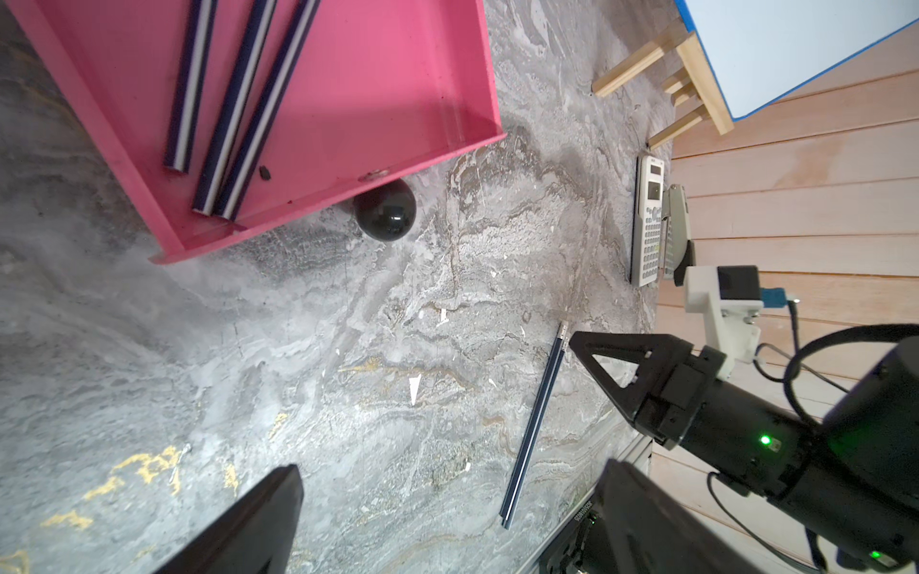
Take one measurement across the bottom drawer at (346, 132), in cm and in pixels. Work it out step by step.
Actual size ≈ 16.9 cm
Edge pixels: (88, 132), (503, 132)
Size in pixels = 503 - 88 = 415 px
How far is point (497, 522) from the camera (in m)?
0.30
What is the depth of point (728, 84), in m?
0.34
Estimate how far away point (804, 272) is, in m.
0.48
